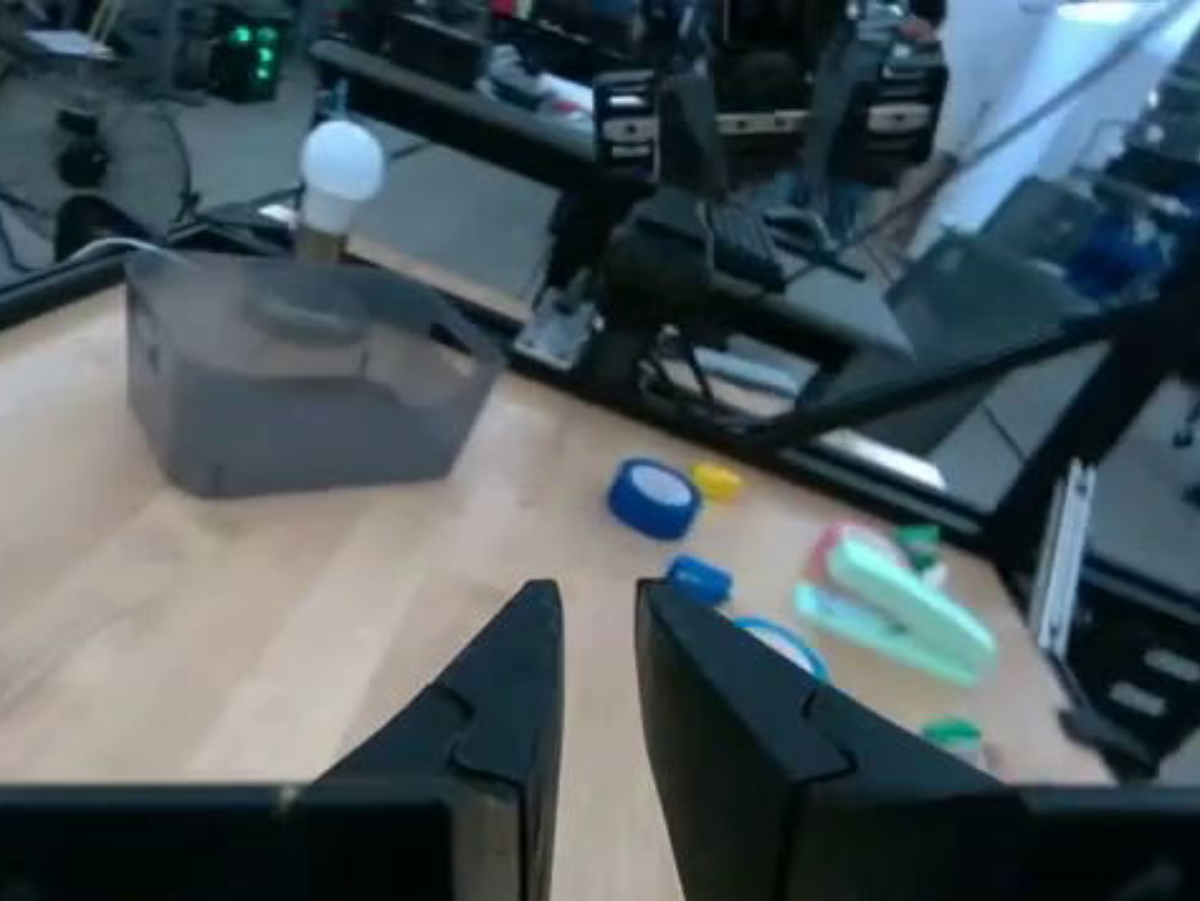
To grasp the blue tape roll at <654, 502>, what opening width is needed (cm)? 5.8 cm
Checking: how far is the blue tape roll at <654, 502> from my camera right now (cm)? 53.5 cm
